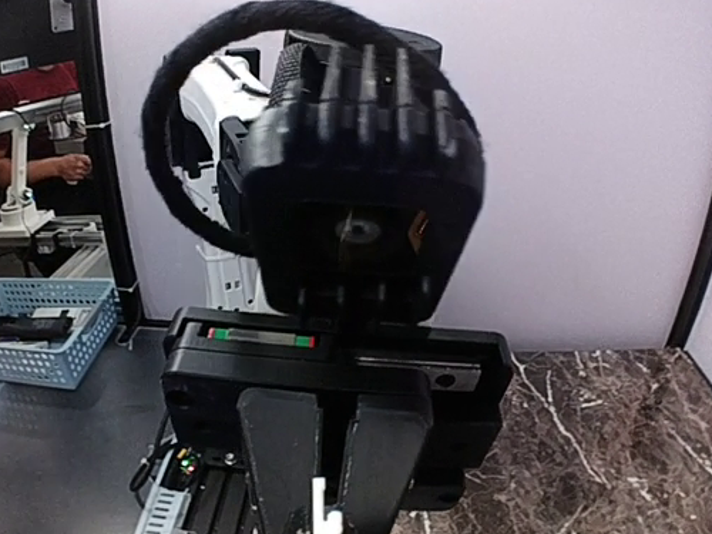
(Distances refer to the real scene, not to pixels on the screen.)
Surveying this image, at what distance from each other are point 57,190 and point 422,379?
1367mm

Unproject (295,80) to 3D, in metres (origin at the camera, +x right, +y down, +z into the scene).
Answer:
(-0.009, -0.028, 0.069)

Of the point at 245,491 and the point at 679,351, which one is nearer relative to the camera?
the point at 245,491

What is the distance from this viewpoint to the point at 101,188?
686 mm

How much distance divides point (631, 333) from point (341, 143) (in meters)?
0.931

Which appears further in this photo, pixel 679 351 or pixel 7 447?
pixel 679 351

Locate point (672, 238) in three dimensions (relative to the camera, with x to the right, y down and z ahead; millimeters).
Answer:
(559, -52, 737)

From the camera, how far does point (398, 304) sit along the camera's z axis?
0.094 metres

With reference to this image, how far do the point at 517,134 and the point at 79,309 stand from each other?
78.6cm

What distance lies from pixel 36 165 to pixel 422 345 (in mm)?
1297

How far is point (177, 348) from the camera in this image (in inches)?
4.89

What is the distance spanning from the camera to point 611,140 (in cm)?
66.4

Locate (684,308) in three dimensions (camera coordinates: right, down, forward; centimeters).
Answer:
(62.3, 7.4, 78.1)

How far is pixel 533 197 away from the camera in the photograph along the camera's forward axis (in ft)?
2.316

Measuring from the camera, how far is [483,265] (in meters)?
0.755

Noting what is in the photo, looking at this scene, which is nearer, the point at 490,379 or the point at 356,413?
the point at 356,413

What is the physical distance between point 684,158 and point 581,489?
54.4cm

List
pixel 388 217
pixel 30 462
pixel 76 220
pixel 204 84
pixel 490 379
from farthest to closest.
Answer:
pixel 76 220, pixel 30 462, pixel 204 84, pixel 490 379, pixel 388 217

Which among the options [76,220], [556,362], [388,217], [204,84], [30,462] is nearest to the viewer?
[388,217]

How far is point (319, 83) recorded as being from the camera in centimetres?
6.9

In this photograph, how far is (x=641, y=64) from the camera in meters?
0.608

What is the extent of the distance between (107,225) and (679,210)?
96.0cm

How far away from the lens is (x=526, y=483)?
1.727 ft
